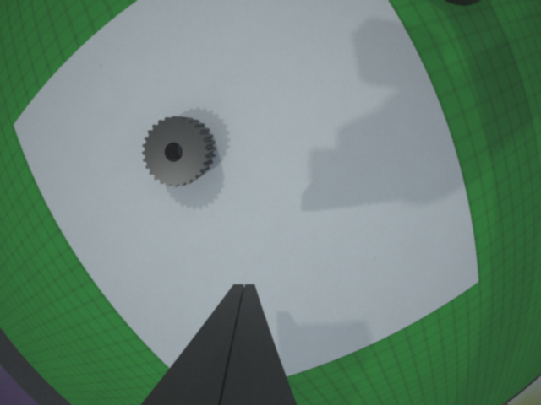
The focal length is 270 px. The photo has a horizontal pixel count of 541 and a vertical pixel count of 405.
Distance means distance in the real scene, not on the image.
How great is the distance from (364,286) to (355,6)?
200 mm

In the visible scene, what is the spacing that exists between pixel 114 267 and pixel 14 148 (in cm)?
15.0

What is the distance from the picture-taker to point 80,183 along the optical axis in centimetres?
16.6

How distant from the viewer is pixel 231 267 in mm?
182

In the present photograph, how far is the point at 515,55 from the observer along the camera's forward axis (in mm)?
132

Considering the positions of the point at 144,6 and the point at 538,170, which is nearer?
the point at 144,6

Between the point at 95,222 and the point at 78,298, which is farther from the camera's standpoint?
the point at 78,298

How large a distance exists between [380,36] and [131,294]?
0.881ft

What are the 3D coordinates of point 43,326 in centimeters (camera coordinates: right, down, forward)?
(-27.8, 15.2, 21.5)

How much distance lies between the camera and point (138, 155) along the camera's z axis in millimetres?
161

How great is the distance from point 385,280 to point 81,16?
0.31 meters

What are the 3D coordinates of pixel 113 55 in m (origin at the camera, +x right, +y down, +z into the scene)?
(-0.109, -0.102, 0.141)

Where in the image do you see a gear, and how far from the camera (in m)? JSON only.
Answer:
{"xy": [168, 153], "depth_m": 0.146}

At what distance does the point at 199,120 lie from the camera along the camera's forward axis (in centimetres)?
15.5

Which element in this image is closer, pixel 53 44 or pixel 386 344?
pixel 53 44

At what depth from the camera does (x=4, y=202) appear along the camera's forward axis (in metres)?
0.17

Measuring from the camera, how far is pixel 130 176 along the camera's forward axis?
0.541ft

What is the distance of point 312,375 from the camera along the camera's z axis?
216mm
